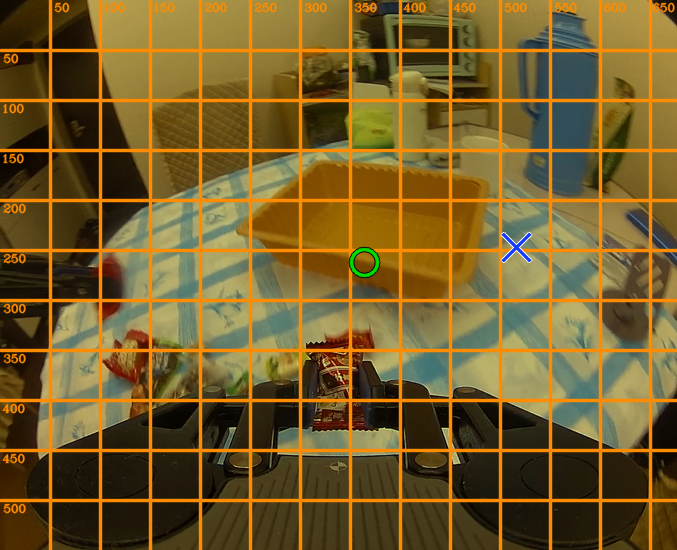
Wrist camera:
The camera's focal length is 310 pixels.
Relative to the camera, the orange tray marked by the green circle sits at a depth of 11.9 inches.
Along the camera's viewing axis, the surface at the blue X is 14.9 inches out.
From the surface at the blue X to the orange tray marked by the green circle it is 9.2 inches.
